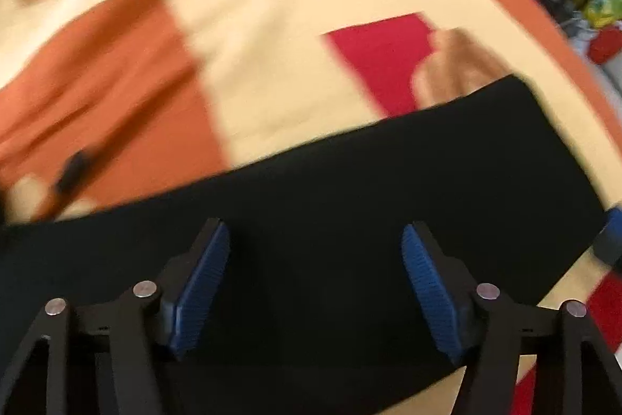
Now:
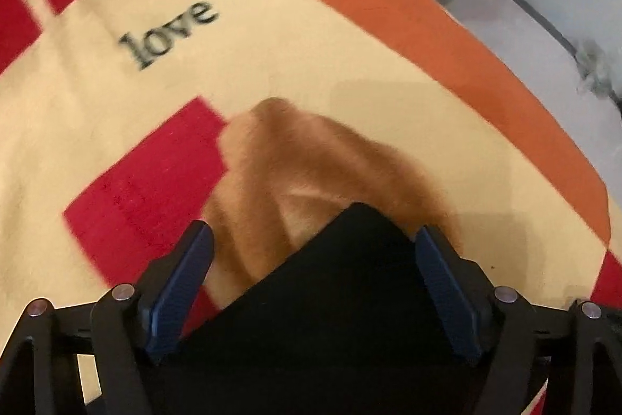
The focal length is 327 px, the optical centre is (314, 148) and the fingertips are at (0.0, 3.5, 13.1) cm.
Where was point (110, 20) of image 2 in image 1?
out of view
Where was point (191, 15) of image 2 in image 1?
out of view
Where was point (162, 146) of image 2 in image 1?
[395, 26]
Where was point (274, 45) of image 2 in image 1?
[461, 6]
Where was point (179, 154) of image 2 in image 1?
[406, 33]
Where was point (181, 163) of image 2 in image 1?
[407, 38]
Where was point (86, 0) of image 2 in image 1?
out of view
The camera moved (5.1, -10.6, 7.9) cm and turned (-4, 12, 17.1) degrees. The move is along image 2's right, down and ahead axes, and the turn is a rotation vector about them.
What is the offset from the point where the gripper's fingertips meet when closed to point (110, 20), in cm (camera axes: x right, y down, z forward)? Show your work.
Match in image 1: out of view, so can't triangulate
Depth ≈ 14.4 cm
Right of the camera ≈ -11.2 cm
Down from the camera ≈ -7.0 cm
From the fingertips = (right, down, depth) - fingertips = (-11.2, -7.0, 14.4) - (0.0, 3.5, 13.1) = (-11.2, -10.5, 1.3) cm
Between the fingers? no
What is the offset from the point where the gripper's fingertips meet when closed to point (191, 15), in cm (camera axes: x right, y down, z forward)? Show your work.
Match in image 1: out of view, so can't triangulate
Depth ≈ 16.3 cm
Right of the camera ≈ -6.9 cm
Down from the camera ≈ -7.4 cm
From the fingertips = (right, down, depth) - fingertips = (-6.9, -7.4, 16.3) - (0.0, 3.5, 13.1) = (-6.9, -10.9, 3.2) cm
Between the fingers? no
